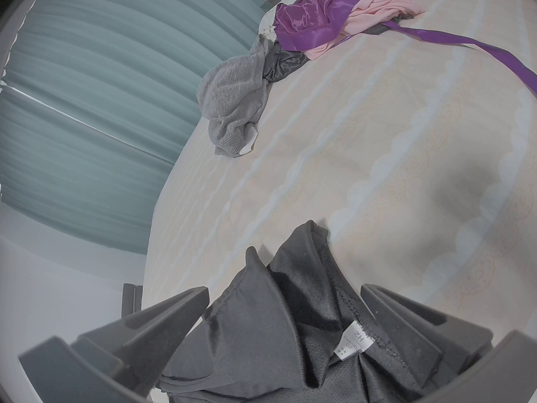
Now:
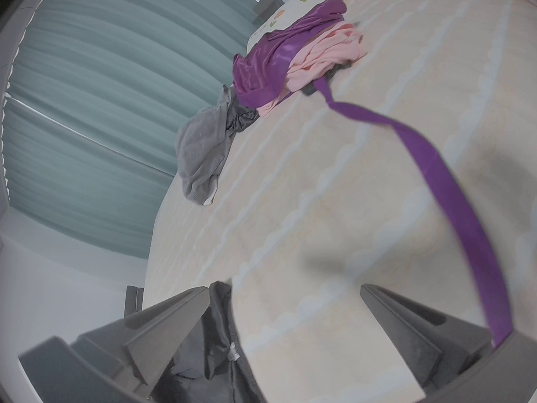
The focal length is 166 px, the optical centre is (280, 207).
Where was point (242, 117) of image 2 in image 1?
[286, 62]
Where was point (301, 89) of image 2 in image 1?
[364, 32]
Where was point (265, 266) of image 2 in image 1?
[403, 174]
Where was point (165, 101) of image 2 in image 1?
[168, 83]
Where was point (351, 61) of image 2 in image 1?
[413, 14]
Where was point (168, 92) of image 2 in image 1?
[172, 74]
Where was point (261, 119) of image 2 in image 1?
[314, 61]
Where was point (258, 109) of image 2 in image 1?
[308, 52]
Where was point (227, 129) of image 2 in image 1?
[264, 77]
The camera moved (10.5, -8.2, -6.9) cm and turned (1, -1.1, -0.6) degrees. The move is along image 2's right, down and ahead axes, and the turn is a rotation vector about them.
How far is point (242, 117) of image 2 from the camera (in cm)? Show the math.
In image 1: (286, 62)
Lens distortion: too large to triangulate
Estimated depth: about 34.0 cm
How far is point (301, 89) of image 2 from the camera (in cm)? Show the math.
In image 1: (364, 32)
Lens distortion: too large to triangulate
Estimated depth: about 23.1 cm
